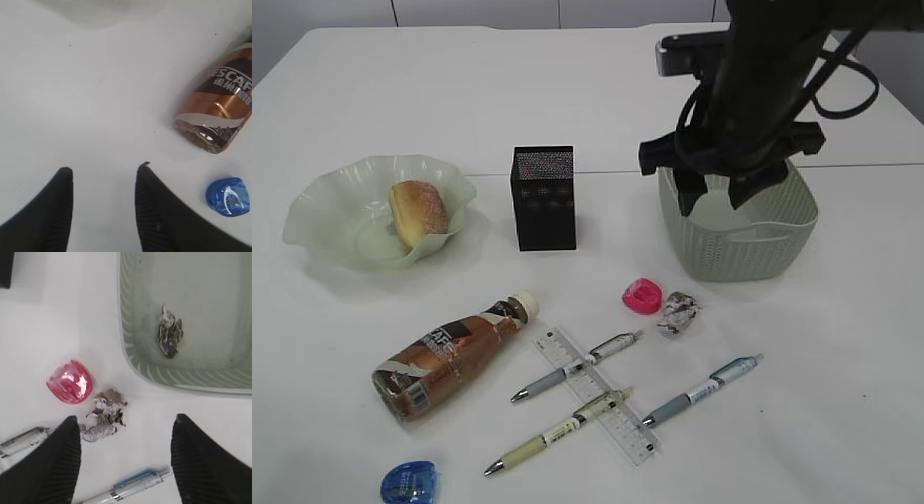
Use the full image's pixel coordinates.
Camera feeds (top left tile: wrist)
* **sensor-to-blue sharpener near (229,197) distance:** 269 mm
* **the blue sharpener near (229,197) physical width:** 43 mm
